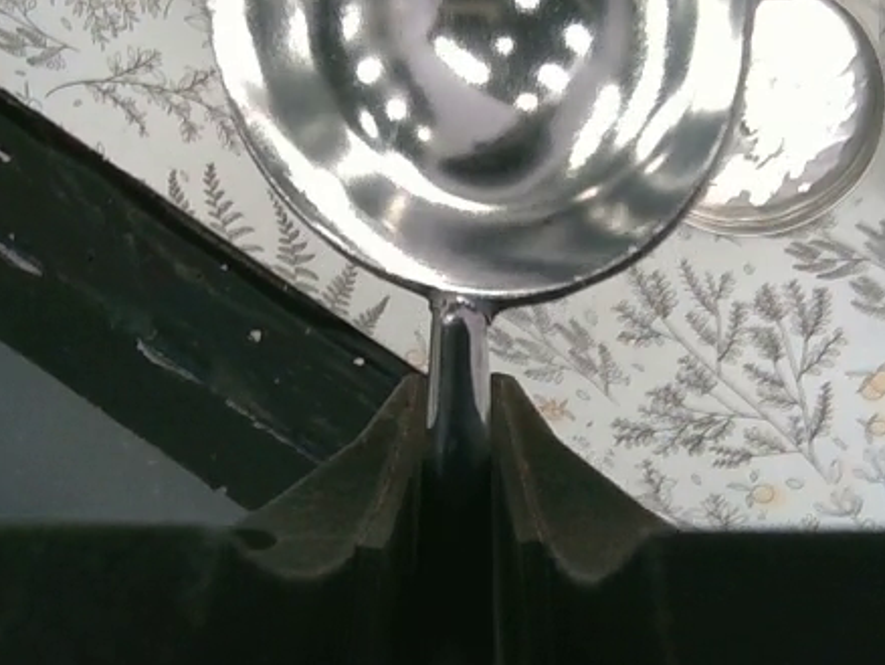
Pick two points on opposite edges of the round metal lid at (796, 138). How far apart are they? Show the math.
Physical span ≈ 8.1 cm
Endpoints: (765, 234), (840, 7)
Span in the image = sqrt((840 - 765)^2 + (234 - 7)^2) = 239 px
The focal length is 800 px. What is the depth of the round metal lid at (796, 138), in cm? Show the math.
Depth = focal length * physical span / span in the image = 800 * 8.1 / 239 = 27.1 cm
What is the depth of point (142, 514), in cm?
44.3
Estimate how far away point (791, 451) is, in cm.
32.5
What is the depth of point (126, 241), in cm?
37.4
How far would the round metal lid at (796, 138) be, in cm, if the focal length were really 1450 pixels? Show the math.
Depth = focal length * physical span / span in the image = 1450 * 8.1 / 239 = 49.1 cm
